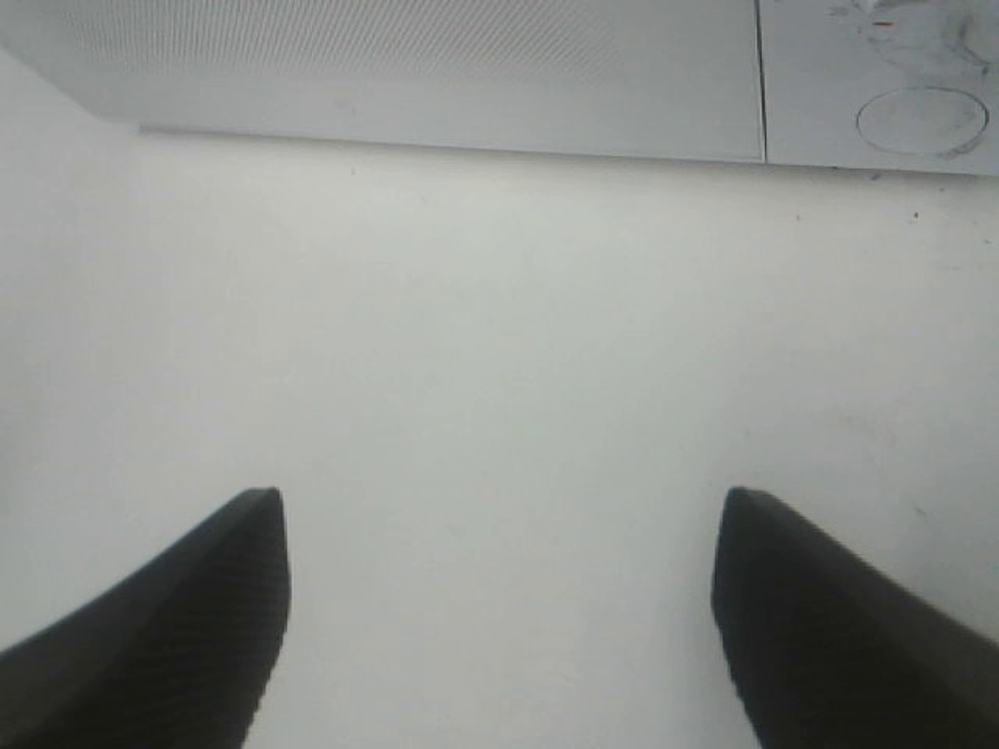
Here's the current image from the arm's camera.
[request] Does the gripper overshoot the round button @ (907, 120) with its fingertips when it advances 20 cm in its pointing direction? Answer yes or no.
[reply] yes
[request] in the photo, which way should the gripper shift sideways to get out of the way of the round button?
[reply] left
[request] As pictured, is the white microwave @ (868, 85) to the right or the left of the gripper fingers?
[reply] right
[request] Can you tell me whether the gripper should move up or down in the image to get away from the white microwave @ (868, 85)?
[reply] down
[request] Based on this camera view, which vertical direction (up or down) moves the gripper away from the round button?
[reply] down
